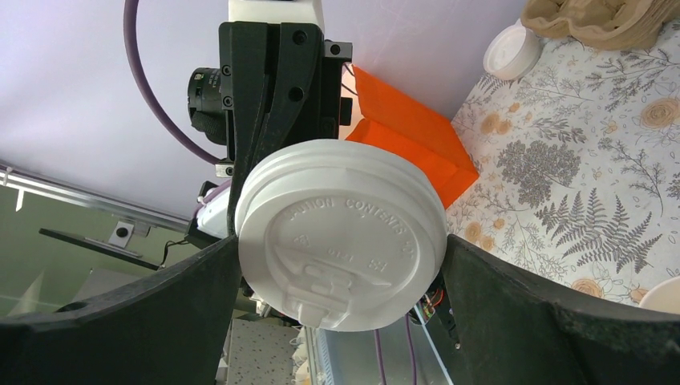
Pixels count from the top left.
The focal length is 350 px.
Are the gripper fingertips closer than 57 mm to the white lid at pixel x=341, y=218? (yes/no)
Yes.
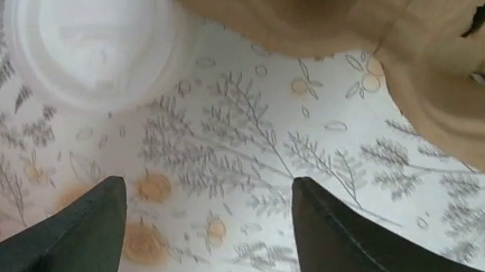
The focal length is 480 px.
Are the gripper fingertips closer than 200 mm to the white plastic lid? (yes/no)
Yes.
